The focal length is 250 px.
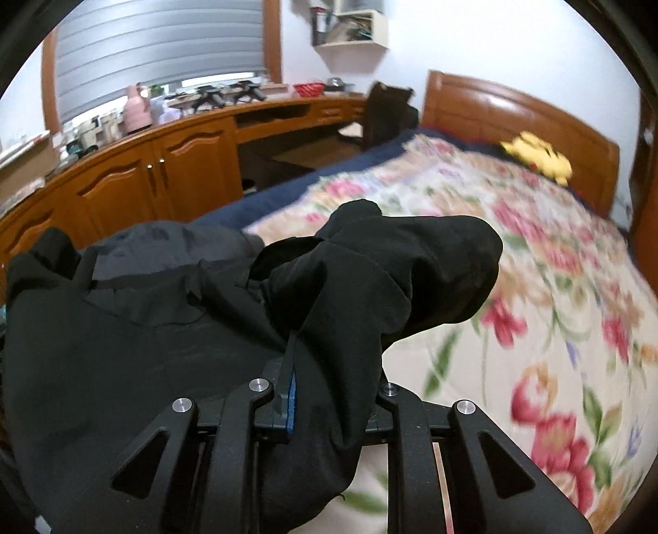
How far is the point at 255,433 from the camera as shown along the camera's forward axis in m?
0.06

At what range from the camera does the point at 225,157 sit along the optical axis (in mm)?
981

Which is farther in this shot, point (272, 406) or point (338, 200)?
point (338, 200)

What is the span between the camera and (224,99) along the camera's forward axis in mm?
1011

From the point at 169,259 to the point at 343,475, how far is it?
1.271 ft

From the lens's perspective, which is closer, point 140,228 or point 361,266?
point 361,266

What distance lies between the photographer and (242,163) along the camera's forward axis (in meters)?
1.20

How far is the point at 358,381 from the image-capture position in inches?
3.06

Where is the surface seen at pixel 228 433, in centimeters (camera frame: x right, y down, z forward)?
(-2.5, 4.3, 5.4)

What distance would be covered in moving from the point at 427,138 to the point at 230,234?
1314 millimetres

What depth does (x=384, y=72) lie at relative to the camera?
1427 millimetres

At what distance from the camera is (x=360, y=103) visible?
1517 millimetres

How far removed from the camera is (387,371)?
11.41 inches

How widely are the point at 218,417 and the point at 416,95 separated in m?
2.00

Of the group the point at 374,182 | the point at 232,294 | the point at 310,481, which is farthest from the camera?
the point at 374,182

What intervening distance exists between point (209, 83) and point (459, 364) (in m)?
1.72

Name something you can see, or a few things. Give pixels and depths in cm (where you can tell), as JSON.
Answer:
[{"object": "black garment", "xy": [349, 288], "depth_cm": 9.6}, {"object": "floral blanket", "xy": [534, 267], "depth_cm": 44.1}, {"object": "yellow plush toy", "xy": [539, 158]}]

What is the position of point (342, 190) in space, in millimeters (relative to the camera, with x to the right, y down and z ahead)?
(59, -232, 693)
